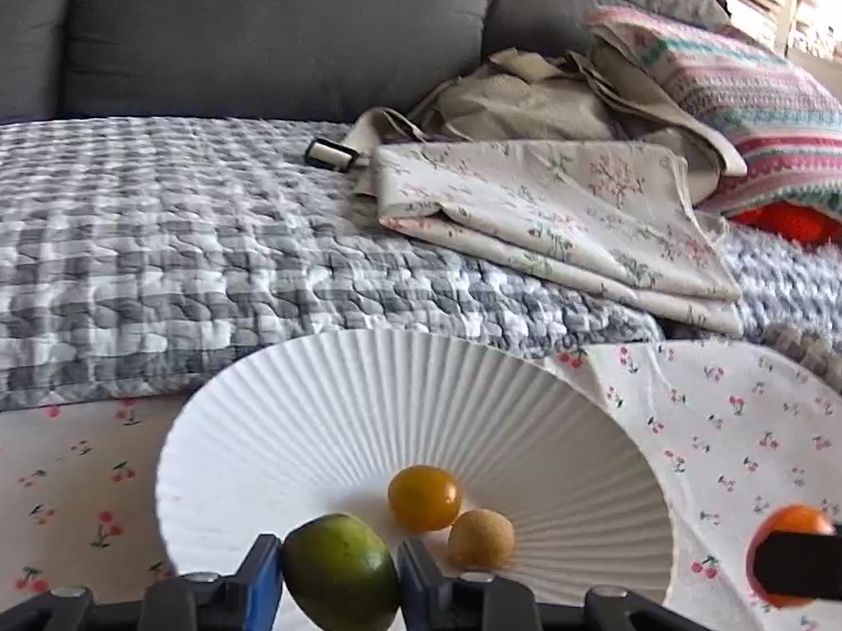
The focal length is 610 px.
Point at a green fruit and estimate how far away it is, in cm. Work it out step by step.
Pixel: (339, 577)
Edges: (298, 605), (389, 552)
Size in pixels = √((389 − 298)² + (605 − 552)²) = 105 px
Real size ≈ 2.5 cm
Distance from the camera = focal length × real size / size in pixels = 610 × 2.5 / 105 = 14.5 cm
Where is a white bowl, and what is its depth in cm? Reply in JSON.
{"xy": [553, 381], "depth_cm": 30.6}
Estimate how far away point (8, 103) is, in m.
0.64
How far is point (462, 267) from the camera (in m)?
0.39
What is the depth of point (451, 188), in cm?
46.6
